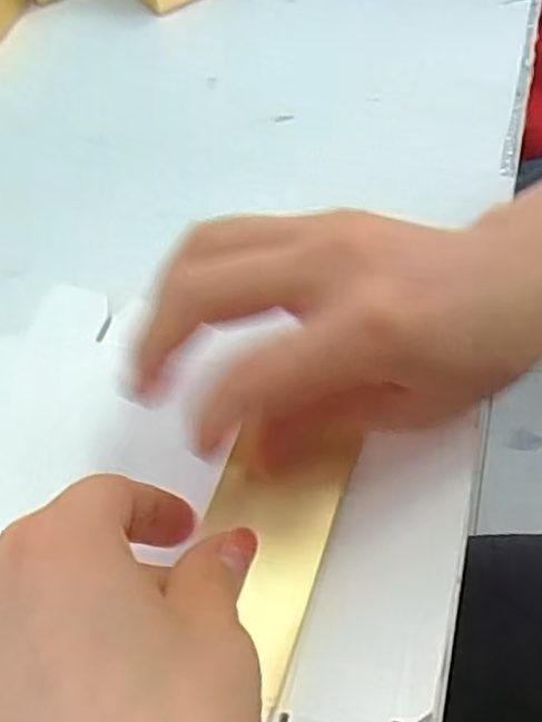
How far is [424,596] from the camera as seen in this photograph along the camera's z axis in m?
0.222

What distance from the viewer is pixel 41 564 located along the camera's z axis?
0.155m

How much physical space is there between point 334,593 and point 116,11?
42.0 cm

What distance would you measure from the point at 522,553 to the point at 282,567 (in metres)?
0.208

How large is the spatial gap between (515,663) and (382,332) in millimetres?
239

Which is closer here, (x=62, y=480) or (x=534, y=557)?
(x=62, y=480)

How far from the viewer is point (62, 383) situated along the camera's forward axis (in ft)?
0.934

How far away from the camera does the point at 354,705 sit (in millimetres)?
205

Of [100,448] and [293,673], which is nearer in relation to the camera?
[293,673]

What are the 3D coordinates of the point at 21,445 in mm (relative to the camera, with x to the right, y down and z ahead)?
(-90, 31, 271)

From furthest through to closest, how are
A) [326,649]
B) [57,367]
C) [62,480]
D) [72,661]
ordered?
[57,367] → [62,480] → [326,649] → [72,661]

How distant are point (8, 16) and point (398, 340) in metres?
0.414

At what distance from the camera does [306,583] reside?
227 millimetres

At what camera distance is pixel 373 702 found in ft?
0.673

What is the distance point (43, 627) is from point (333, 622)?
0.104 metres

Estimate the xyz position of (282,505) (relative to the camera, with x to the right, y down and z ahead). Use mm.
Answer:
(4, 47, 236)

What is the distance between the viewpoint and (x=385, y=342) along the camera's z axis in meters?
0.194

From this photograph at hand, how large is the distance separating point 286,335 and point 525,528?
0.843 metres

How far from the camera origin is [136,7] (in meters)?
0.492

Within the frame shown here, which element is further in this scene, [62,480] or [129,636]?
[62,480]

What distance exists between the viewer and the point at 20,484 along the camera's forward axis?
0.863 feet

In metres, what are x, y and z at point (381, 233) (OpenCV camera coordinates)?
(0.033, -0.038, 0.215)

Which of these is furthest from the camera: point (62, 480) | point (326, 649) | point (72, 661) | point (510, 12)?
point (510, 12)
